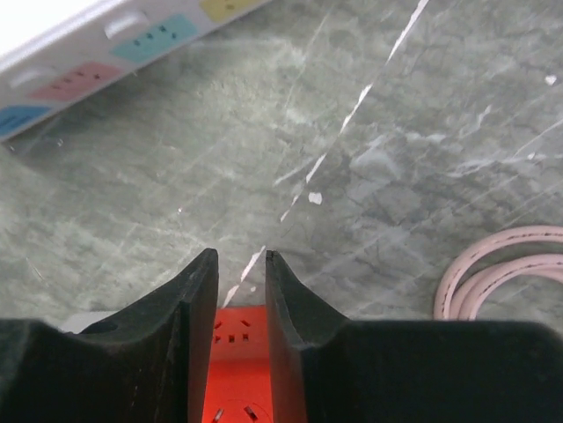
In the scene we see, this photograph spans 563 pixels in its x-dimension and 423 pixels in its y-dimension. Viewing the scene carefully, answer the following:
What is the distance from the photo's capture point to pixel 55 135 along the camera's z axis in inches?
7.90

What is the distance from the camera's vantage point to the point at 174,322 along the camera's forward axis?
78mm

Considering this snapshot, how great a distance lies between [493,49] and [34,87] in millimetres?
204

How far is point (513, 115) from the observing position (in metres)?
0.189

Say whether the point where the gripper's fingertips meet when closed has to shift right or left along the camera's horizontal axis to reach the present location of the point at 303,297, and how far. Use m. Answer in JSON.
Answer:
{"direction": "right", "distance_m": 0.022}

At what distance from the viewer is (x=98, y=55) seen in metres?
0.147

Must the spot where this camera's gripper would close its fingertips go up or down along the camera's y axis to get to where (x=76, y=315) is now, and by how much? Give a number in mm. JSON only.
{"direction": "down", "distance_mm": 45}

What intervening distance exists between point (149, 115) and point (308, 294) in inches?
5.64

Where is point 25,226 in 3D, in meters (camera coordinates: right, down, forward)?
(-0.150, 0.009, 0.211)

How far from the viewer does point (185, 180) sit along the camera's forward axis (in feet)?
0.663

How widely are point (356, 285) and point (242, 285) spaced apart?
0.204 ft

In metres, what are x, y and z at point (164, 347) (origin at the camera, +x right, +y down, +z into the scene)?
(-0.020, 0.023, 0.064)

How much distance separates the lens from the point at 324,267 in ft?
0.681

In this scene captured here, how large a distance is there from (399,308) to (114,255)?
0.161 m

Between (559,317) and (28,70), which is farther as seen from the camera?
(559,317)

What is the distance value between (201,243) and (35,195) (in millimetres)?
100

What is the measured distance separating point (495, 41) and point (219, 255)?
0.171 metres

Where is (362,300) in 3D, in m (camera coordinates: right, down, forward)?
(0.043, 0.048, 0.210)

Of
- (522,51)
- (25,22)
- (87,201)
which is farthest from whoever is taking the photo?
(87,201)

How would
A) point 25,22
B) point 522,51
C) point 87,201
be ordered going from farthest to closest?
point 87,201 → point 522,51 → point 25,22

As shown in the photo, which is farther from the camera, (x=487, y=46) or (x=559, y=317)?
(x=559, y=317)

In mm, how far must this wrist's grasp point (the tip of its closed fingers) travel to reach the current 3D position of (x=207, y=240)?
64

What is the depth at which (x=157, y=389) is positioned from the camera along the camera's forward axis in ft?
0.195

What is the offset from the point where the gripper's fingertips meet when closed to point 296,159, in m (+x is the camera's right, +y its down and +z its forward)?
(0.023, -0.045, 0.049)

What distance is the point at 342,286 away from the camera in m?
0.209

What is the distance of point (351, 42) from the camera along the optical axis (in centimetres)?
18.6
